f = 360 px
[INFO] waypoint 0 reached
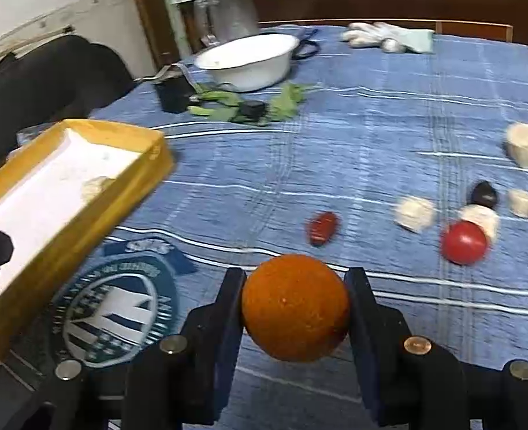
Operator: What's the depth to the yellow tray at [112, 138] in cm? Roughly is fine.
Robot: About 41 centimeters.
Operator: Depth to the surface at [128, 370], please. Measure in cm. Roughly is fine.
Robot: Its depth is about 7 centimeters.
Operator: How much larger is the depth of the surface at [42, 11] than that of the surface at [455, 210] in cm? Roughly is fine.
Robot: About 82 centimeters.
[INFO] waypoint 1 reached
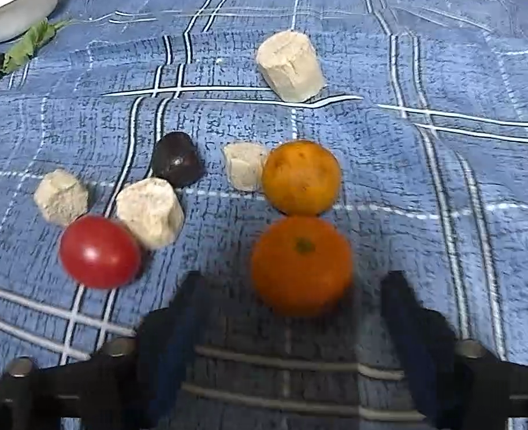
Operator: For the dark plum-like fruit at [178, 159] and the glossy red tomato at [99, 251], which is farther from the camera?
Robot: That's the dark plum-like fruit.
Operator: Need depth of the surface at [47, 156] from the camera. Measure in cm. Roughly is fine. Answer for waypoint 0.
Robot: I'd estimate 44 centimeters.
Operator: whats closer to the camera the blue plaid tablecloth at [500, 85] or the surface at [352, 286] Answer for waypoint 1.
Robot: Going with the surface at [352, 286].
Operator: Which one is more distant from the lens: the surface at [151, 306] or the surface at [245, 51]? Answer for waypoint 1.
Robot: The farther one is the surface at [245, 51].
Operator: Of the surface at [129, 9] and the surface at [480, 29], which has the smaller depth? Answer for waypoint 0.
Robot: It's the surface at [480, 29].
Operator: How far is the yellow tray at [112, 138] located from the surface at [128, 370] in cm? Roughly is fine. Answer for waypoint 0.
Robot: About 40 centimeters, straight-line.
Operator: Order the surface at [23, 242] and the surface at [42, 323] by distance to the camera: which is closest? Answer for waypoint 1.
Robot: Should be the surface at [42, 323].
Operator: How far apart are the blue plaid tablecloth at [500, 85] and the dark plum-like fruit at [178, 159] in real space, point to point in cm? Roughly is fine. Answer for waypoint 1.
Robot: Roughly 21 centimeters in a straight line.
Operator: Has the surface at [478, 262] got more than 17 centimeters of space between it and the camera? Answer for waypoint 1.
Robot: no
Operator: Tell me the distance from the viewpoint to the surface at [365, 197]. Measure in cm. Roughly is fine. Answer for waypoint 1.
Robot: Maybe 15 centimeters.
